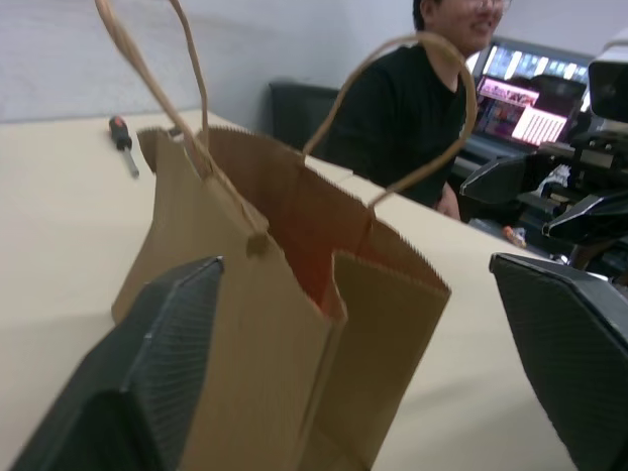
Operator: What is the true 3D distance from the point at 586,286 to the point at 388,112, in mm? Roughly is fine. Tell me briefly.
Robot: Approximately 906 mm.
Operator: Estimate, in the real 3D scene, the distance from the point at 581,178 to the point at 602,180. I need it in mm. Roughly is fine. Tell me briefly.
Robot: Straight line: 12 mm.
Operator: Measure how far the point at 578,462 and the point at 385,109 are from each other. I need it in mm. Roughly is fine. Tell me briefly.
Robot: Around 920 mm.
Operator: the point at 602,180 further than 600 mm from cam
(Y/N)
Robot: N.
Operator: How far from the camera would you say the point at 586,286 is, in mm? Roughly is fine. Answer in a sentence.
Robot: I'd say 71 mm.
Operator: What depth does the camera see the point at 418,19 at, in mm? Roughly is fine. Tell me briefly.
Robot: Estimated at 951 mm.
